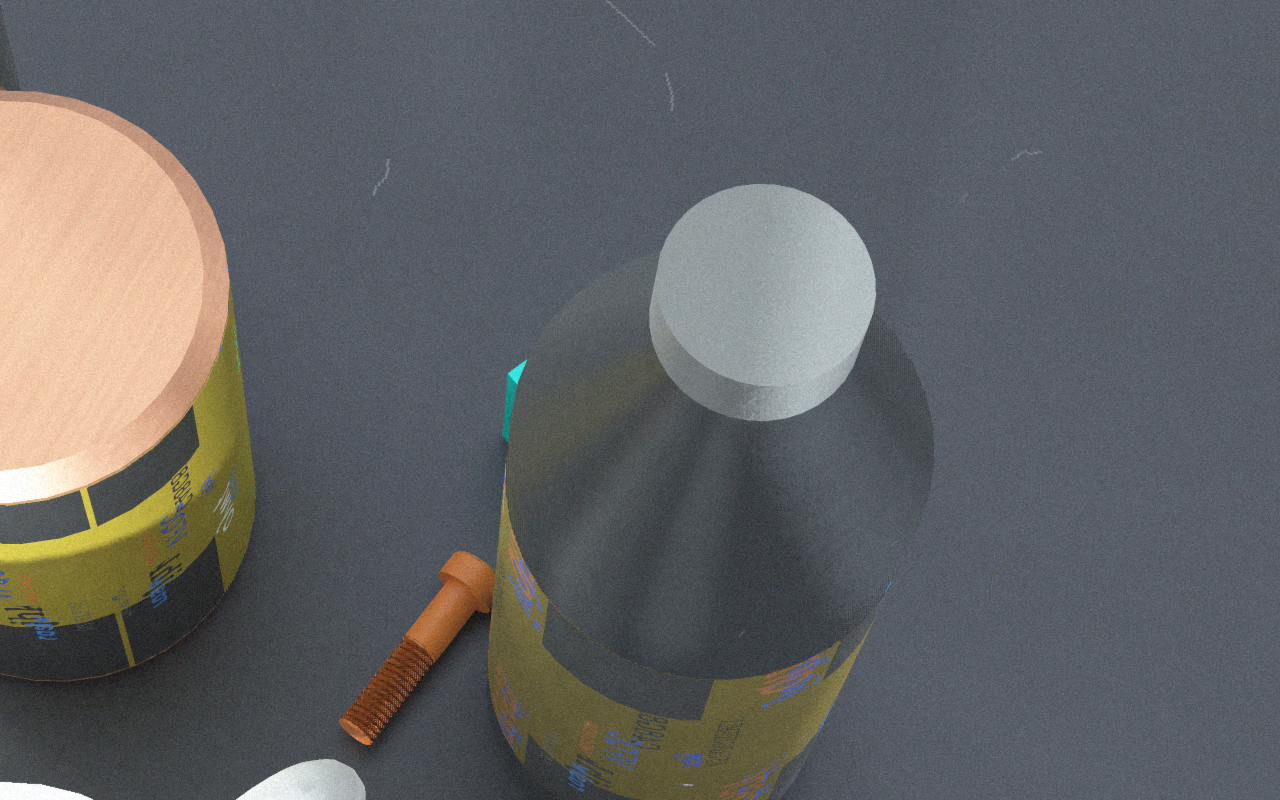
distance from the bottle at pixel x=702, y=509 to the spot at pixel x=457, y=295 ... 19.3 cm
the bolt at pixel x=422, y=644 depth ... 58.9 cm
Euclidean distance the spot at pixel x=398, y=664 to the bolt at pixel x=422, y=644 ... 0.6 cm
the spot at pixel x=2, y=656 to the bottle at pixel x=702, y=509 depth separation ... 13.1 cm
the spot at pixel x=252, y=396 observed depth ... 61.5 cm
camera depth of the spot at pixel x=398, y=664 ... 58.8 cm
